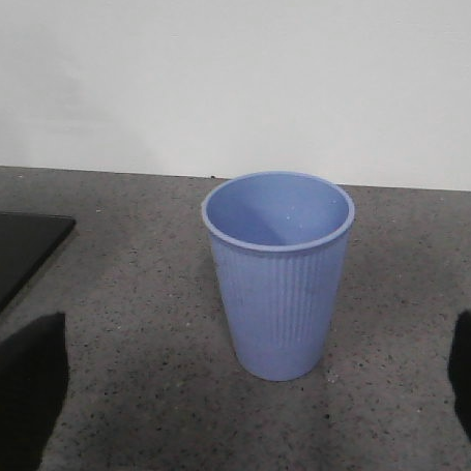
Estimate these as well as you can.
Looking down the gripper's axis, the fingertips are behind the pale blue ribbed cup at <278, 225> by 19.6 centimetres.
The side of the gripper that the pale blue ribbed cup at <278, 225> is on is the right.
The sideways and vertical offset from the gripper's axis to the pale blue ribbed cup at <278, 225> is 1.0 centimetres to the right and 4.9 centimetres down.
